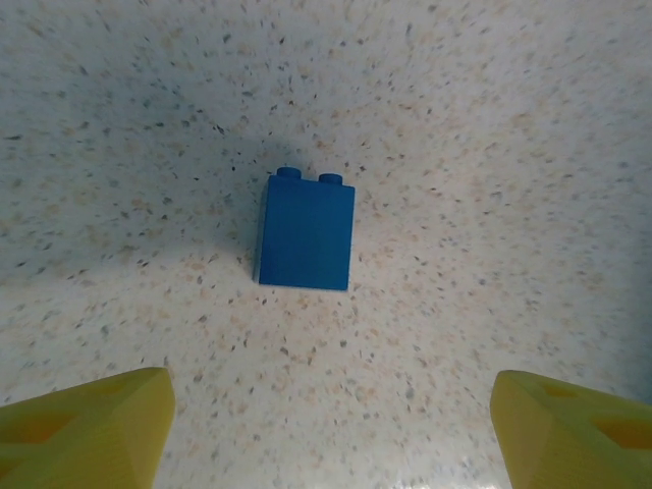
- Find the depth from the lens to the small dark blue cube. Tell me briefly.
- Looks like 13.9 centimetres.
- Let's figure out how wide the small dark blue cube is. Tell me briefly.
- I'd put it at 3.2 centimetres.
